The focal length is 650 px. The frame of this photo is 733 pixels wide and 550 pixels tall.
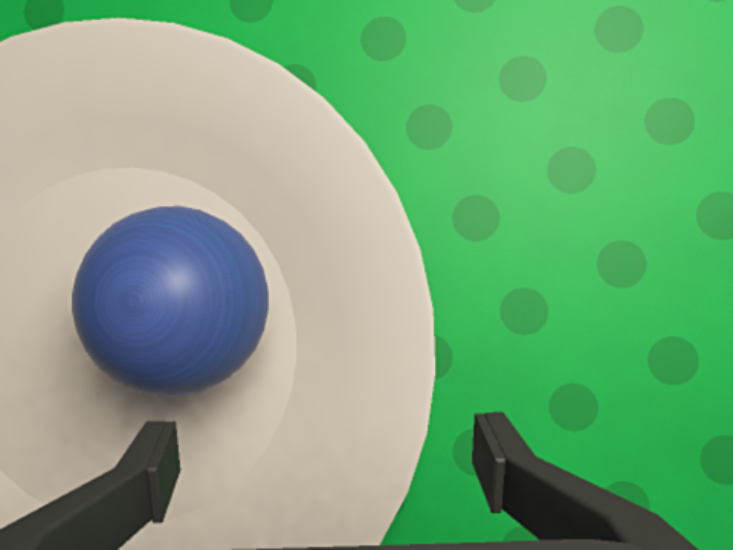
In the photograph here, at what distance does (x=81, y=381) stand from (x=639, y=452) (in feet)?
0.72

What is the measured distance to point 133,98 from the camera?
25.6 centimetres

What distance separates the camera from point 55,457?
0.26 meters

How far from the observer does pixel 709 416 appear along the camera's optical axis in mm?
249

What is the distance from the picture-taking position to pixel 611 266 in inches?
9.99

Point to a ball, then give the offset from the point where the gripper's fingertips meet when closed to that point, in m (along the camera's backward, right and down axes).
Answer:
[170, 301], offset (-0.039, -0.050, -0.032)

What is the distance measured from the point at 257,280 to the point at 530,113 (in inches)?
4.98

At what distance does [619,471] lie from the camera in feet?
0.82

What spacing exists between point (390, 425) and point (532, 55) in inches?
6.02

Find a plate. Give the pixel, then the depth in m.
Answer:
[8,248], 0.267 m

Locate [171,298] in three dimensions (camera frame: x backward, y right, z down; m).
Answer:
(-0.195, -0.059, 0.007)

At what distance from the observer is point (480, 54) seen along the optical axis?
26.0 centimetres

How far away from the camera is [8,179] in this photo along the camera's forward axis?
10.41 inches

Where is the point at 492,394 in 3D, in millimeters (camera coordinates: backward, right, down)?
(-255, 49, 46)

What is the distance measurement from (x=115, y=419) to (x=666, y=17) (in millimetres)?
268

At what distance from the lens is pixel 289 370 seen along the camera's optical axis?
0.842ft
